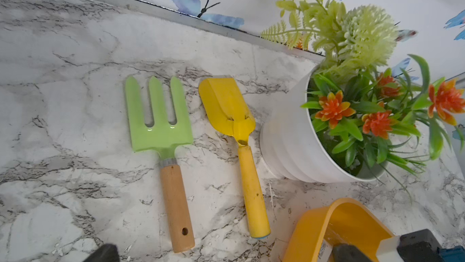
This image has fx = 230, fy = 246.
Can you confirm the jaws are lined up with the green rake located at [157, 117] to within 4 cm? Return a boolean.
False
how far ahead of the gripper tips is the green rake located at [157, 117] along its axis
Approximately 184 mm.
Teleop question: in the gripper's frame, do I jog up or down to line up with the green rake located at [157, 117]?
Down.
